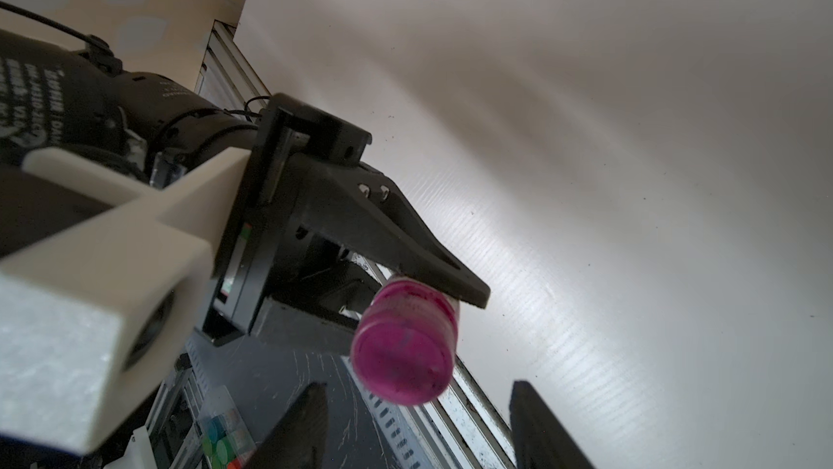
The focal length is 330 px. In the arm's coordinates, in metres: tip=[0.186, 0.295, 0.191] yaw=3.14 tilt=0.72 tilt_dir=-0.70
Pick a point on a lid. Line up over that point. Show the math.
Lid: pixel (403, 356)
Where the gripper would land: (429, 392)
Error right in the picture: about -0.007 m
Error up in the picture: about 0.010 m
Picture right, in the arm's axes = (cos(yaw), sin(yaw)) = (cos(3.14), sin(3.14)) = (-1.000, 0.002)
Picture up, in the arm's axes = (-sin(yaw), cos(yaw)) = (-0.002, -1.000)
Move = error right * picture right + error up * picture up = -0.007 * (-1.000, 0.002) + 0.010 * (-0.002, -1.000) = (0.007, -0.010) m
Target = tip + move = (0.186, 0.295) + (0.007, -0.010) = (0.193, 0.285) m
Distance to move = sqrt(0.007^2 + (-0.010)^2) = 0.012 m
Lined up before moving (within 0.02 m)? 0.012 < 0.02, so yes
